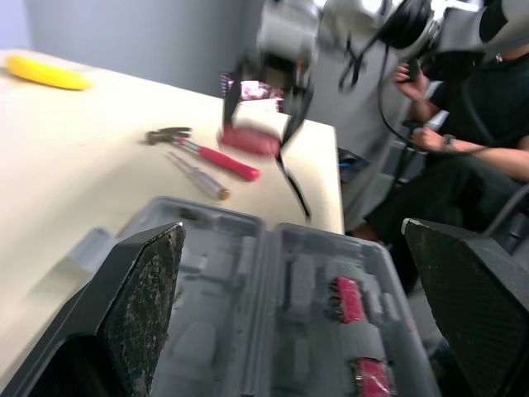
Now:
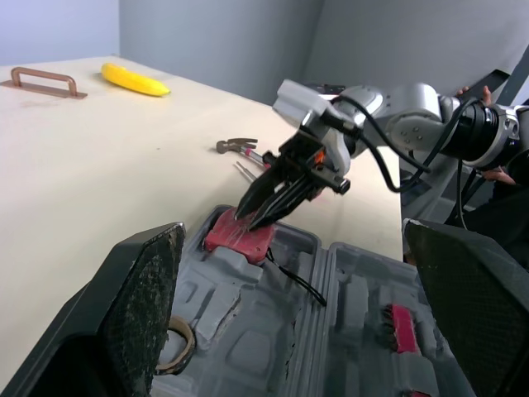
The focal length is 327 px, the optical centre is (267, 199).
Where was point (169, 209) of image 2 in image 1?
[96, 208]
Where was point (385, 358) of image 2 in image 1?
[333, 330]
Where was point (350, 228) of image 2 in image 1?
[292, 208]
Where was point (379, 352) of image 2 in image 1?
[328, 325]
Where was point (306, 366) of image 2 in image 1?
[255, 350]
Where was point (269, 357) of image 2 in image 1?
[216, 348]
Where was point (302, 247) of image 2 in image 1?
[246, 231]
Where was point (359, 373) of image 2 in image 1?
[309, 348]
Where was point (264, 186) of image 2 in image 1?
moved
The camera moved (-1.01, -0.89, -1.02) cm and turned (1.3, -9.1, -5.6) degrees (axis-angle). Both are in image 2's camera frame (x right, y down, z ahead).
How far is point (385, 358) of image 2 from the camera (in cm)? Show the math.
Match in image 1: (333, 330)
Lens distortion: small
Without the rotation = (333, 330) rotated by (-1.3, 9.1, 5.6) degrees = (376, 353)
Shift in x = 376 - 385 = -9 px, too small to triangulate
Depth by eye ~ 23.4 cm
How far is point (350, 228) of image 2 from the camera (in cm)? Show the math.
Match in image 1: (292, 208)
Lens distortion: small
Without the rotation = (292, 208) rotated by (-1.3, 9.1, 5.6) degrees = (344, 221)
Shift in y = 221 - 228 = -7 px, too small to triangulate
Depth by eye ~ 38.7 cm
